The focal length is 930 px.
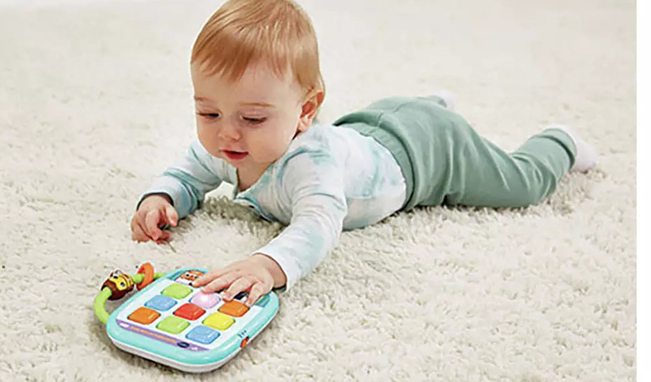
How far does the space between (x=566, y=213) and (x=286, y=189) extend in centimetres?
41

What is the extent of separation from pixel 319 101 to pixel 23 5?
1355 mm

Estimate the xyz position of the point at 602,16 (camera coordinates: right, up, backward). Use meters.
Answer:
(0.69, 0.43, -2.36)

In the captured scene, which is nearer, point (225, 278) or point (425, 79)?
point (225, 278)

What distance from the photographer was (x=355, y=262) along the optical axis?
107cm

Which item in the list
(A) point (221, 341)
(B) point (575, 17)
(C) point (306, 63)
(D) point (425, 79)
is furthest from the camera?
(B) point (575, 17)

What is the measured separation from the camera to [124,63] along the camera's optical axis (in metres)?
1.79

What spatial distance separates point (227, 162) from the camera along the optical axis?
3.73 ft

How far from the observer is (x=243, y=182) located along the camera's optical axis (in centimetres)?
114

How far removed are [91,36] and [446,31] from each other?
80cm

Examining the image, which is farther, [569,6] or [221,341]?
[569,6]

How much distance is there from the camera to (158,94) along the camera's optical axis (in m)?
1.62

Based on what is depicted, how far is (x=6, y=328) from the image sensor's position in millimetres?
901

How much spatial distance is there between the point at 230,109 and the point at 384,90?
73cm

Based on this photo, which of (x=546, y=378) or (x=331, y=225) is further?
(x=331, y=225)

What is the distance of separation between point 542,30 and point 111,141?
1205mm

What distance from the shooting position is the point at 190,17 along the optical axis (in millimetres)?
2159

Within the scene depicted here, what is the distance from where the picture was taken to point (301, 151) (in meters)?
1.07

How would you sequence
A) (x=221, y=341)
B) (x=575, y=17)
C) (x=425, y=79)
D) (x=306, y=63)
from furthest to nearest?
1. (x=575, y=17)
2. (x=425, y=79)
3. (x=306, y=63)
4. (x=221, y=341)

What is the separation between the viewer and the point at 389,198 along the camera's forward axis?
1.16 m

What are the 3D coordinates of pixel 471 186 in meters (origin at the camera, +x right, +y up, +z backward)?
(0.19, 0.01, -1.22)

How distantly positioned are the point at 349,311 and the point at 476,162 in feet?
1.11

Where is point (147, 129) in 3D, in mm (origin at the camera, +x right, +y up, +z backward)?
(-281, 98, -1454)
